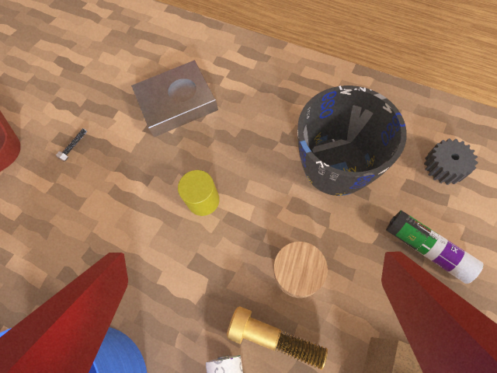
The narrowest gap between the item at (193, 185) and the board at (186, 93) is 7 cm.
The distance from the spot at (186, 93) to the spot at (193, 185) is 12 cm.
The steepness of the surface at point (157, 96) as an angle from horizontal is 0°.
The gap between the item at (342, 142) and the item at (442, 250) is 3 cm.
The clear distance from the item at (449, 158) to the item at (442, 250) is 5 cm.
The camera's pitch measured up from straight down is 23°.
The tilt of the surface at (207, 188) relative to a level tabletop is 1°.
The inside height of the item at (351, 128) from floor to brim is 6 cm.
